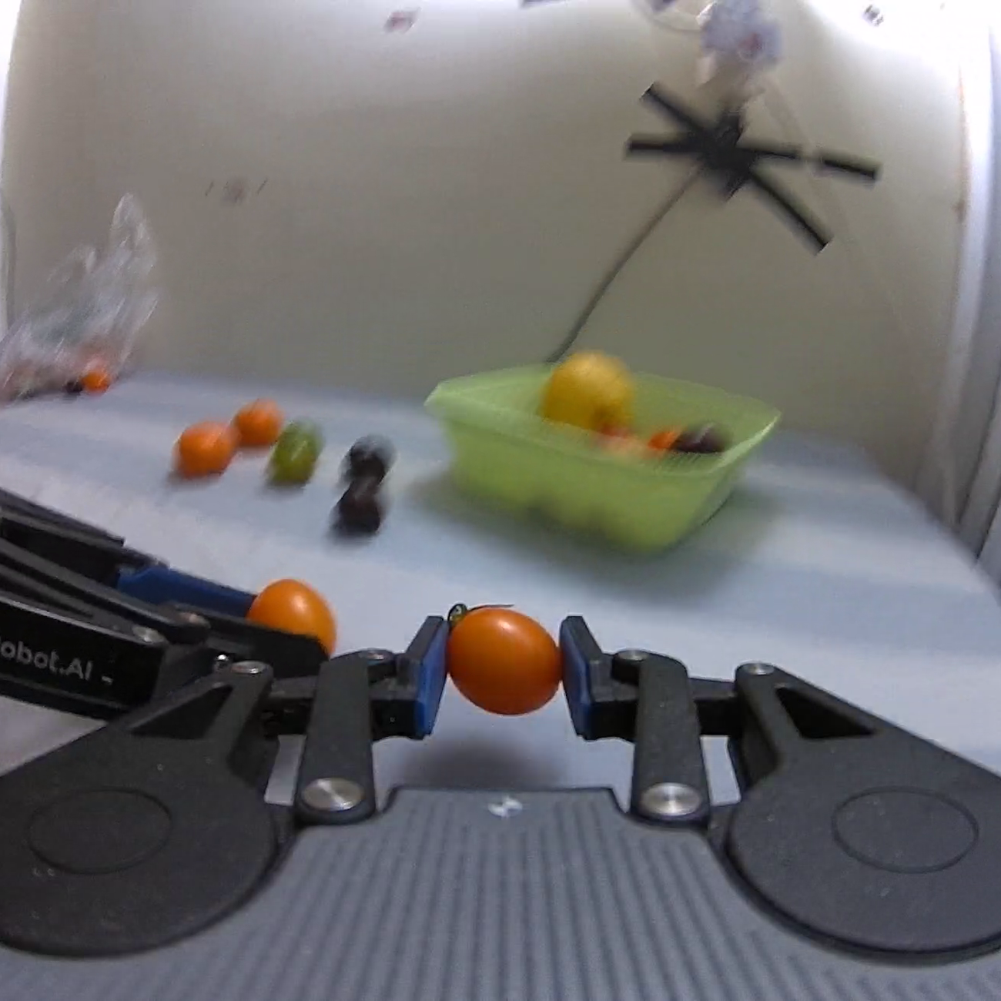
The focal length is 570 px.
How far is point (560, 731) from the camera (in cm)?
17.4
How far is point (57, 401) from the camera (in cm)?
49.6
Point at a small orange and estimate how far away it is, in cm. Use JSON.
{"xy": [205, 450], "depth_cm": 31.9}
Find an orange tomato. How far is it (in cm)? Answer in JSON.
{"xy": [504, 661], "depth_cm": 12.5}
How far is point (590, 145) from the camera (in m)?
0.435
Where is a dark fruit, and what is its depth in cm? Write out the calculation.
Pixel: (371, 456)
Edges: (346, 458), (394, 459)
Size in pixels = √((394 - 346)² + (459 - 458)²) = 48 px
Actual size ≈ 2.9 cm
Distance from the camera = focal length · actual size / size in pixels = 570 · 2.9 / 48 = 34.4 cm
